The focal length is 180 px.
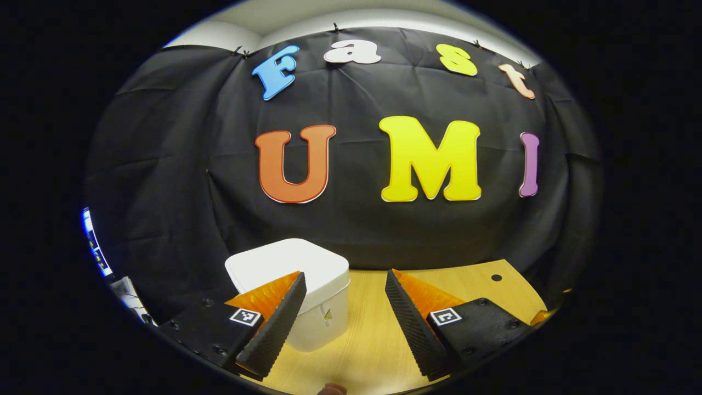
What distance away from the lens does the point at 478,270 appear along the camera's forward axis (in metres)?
0.527

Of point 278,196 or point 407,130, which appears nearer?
point 407,130

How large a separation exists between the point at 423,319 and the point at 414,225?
0.488m

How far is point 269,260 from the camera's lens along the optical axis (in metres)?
0.291

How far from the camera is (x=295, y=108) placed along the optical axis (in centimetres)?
52.2

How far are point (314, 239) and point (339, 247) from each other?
0.294ft

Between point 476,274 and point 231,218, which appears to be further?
point 231,218

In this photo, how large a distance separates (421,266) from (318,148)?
0.611 metres

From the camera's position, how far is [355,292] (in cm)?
52.8

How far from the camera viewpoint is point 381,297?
0.497 meters

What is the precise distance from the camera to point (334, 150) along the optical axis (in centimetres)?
51.9

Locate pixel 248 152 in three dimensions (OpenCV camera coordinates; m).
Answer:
(-0.381, -0.213, 0.561)

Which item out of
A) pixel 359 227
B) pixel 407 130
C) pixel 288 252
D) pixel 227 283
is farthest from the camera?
pixel 227 283

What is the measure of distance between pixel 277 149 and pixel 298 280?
54.6 centimetres

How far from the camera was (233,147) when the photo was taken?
56.1cm

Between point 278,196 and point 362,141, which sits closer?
point 362,141

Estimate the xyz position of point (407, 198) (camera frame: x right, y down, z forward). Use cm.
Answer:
(17.3, -1.4, 50.2)

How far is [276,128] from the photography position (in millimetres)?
538

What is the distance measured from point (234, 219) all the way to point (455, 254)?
0.914 metres

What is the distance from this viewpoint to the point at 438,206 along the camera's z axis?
0.494 meters

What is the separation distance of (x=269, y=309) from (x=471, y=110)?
727mm

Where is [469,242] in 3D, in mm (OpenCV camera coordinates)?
(445, 167, 527)

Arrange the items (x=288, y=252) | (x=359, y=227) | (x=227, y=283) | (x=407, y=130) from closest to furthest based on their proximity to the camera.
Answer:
(x=288, y=252), (x=407, y=130), (x=359, y=227), (x=227, y=283)
